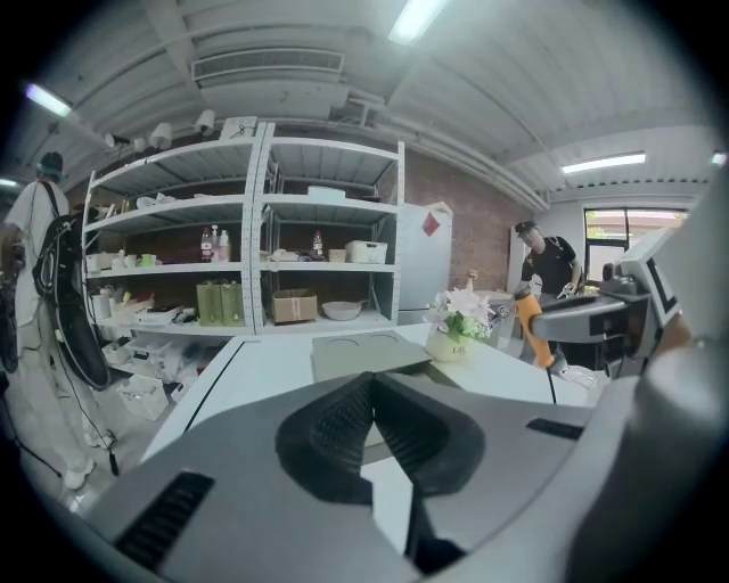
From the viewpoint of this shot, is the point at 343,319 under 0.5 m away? no
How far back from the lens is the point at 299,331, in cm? around 108.9 cm
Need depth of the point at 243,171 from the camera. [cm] around 115.5 cm
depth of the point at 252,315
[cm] around 97.3 cm
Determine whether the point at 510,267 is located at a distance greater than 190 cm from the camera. yes
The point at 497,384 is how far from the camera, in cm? around 30.8 cm
